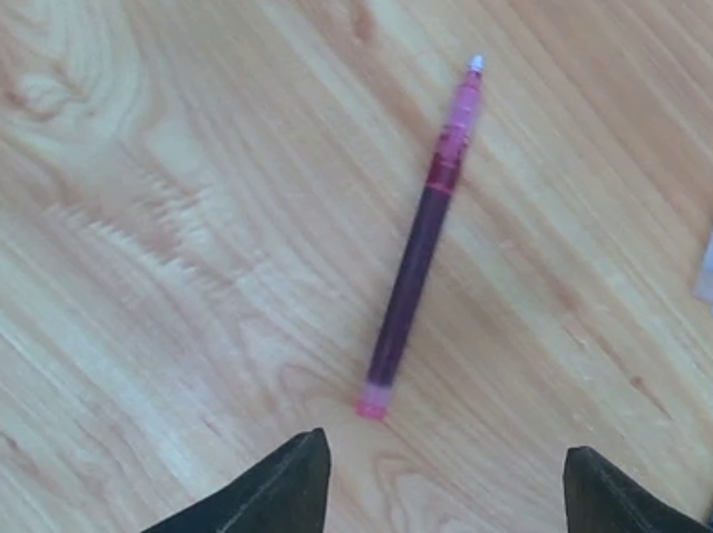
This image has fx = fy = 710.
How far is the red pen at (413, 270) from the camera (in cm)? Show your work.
Real span: about 12.1 cm
Edge pixels: (368, 417), (479, 57)
Span in pixels = sqrt((479 - 368)^2 + (417 - 57)^2) = 377 px
Depth = focal length * real span / span in pixels = 710 * 12.1 / 377 = 22.8 cm
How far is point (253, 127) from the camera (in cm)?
22.4
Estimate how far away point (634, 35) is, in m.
0.235
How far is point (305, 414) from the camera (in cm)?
23.3
